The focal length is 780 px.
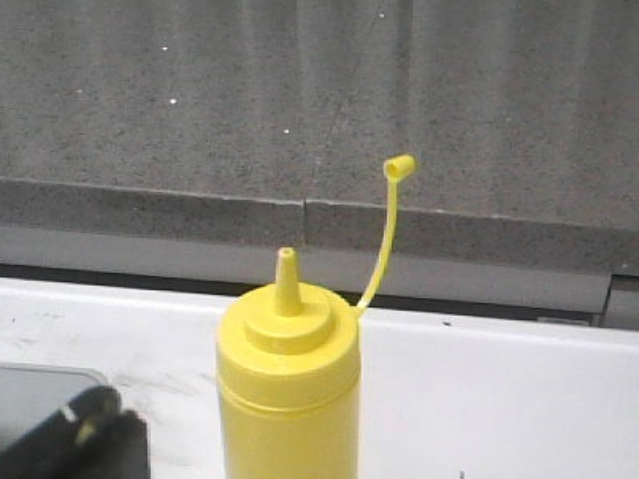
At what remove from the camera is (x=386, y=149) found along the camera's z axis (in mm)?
628

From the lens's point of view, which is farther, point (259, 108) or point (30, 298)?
point (259, 108)

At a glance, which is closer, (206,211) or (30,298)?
(206,211)

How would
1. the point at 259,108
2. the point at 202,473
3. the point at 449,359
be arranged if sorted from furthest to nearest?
the point at 259,108 → the point at 449,359 → the point at 202,473

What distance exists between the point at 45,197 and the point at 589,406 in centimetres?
41.3

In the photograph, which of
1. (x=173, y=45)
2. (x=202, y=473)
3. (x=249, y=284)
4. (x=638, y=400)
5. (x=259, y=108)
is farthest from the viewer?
(x=173, y=45)

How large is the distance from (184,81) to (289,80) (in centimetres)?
9.8

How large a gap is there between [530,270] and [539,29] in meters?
0.426

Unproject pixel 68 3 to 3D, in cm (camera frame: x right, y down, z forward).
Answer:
(-29.6, -28.0, 95.5)

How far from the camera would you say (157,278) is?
2.076 feet

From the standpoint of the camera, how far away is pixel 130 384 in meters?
0.542

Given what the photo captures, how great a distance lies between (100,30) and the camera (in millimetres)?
875

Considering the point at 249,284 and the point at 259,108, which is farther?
the point at 259,108

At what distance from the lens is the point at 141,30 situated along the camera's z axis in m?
0.876

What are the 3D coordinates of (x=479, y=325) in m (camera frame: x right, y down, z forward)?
(0.121, 0.066, 0.586)

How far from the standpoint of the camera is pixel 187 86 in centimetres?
74.2

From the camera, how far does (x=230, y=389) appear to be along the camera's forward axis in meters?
0.323

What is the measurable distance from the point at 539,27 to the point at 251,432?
71.2cm

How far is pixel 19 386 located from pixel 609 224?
1.293ft

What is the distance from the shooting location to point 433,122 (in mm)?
672

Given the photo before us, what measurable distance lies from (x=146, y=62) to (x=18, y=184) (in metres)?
0.250

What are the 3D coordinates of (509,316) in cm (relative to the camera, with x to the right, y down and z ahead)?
(14.8, 6.0, 59.9)

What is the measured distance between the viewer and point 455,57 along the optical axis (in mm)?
810
